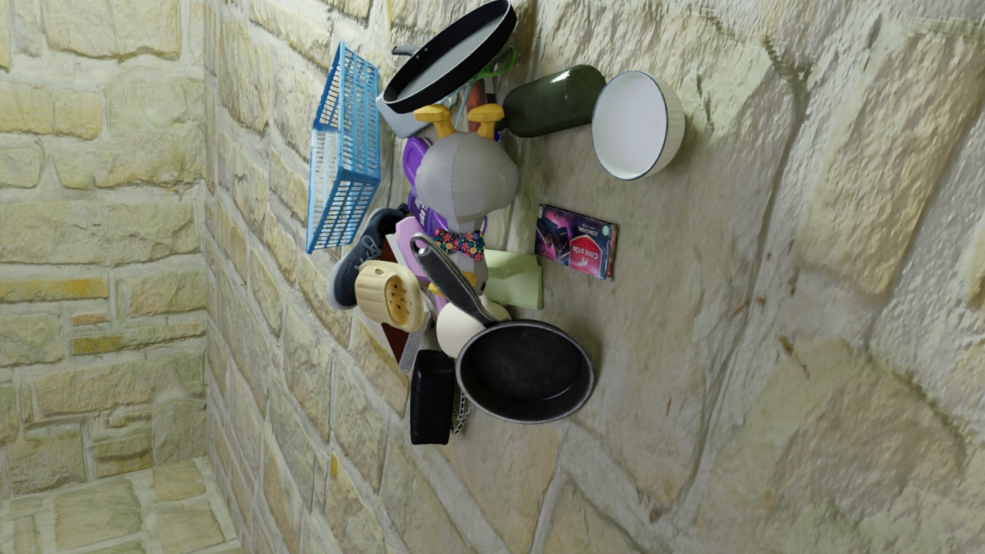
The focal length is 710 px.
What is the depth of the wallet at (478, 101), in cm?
110.6
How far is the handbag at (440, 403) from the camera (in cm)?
126.7
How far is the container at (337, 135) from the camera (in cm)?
139.3
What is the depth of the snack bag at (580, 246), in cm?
94.8
